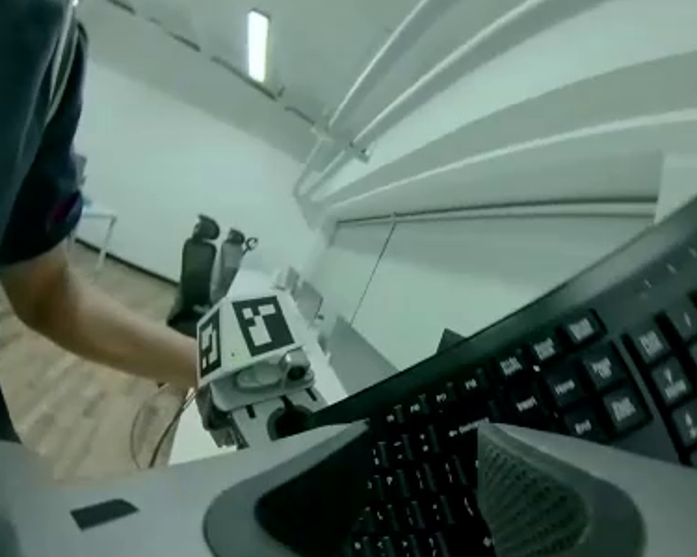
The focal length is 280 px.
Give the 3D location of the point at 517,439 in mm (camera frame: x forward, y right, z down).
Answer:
(70, 51, 52)

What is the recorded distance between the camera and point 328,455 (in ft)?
0.26

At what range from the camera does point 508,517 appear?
0.202 feet

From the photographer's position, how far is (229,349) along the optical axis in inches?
8.31

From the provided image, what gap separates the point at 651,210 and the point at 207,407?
3.199 ft

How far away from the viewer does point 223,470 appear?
65 millimetres

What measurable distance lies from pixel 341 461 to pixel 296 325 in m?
0.19

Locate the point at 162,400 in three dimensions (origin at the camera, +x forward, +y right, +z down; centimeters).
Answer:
(127.1, -94.8, 58.8)

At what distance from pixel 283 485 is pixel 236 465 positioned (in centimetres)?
1.5

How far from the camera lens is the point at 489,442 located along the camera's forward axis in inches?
3.02

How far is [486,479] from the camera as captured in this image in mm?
79

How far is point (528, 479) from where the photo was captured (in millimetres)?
53

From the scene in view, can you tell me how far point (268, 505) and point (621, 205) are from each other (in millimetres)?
936

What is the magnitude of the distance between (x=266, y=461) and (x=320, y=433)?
27 millimetres

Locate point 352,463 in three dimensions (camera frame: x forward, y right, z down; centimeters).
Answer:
(9.1, -0.1, 6.6)

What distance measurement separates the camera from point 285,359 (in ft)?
0.80

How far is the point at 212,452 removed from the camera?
0.53 meters
